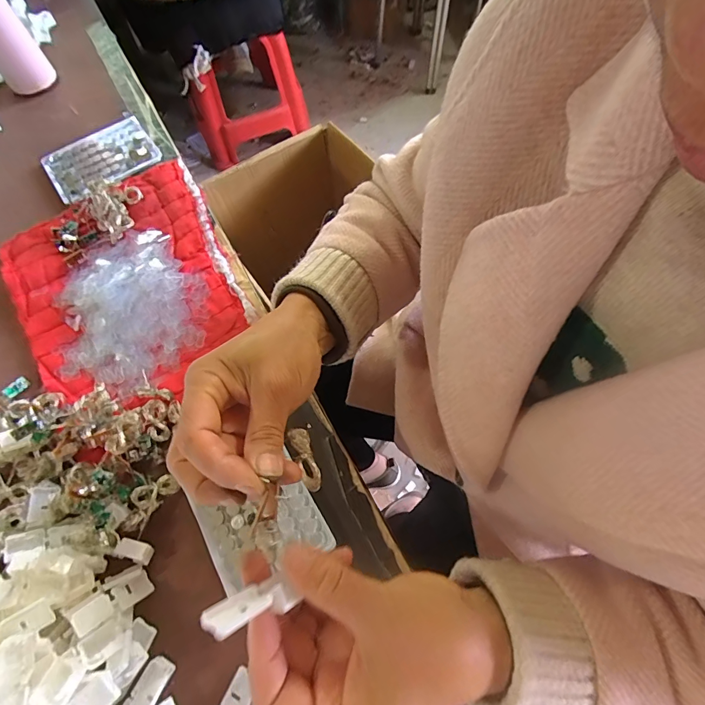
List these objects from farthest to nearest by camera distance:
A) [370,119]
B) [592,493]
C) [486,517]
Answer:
[370,119] → [486,517] → [592,493]

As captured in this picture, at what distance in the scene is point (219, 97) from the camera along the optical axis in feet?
4.10

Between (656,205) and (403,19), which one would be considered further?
(403,19)

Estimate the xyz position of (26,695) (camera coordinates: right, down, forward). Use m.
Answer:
(-0.204, 0.214, 0.250)

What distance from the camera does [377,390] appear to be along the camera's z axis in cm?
51.3

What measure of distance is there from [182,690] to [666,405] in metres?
0.37

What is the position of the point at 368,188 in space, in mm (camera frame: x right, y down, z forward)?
(15, -153, 375)

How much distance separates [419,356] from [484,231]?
0.782ft

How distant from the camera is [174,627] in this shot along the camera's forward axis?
0.32 meters

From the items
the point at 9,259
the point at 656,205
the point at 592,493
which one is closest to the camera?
the point at 656,205

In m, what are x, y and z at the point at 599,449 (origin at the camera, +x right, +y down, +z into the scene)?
(0.124, 0.049, 0.201)

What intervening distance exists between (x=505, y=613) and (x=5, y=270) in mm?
549

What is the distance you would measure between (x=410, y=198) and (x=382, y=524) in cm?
27.4

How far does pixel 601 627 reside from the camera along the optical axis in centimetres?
21.5

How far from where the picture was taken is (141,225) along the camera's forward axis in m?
0.47

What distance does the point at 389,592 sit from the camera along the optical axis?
197 mm

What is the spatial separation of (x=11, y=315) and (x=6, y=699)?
1.131 feet

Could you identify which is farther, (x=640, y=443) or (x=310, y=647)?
(x=310, y=647)

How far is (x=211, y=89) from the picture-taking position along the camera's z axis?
3.965 ft

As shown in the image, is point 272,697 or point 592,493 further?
point 592,493

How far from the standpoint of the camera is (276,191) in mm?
895

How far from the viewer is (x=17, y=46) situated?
596mm

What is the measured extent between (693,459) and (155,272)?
1.517ft
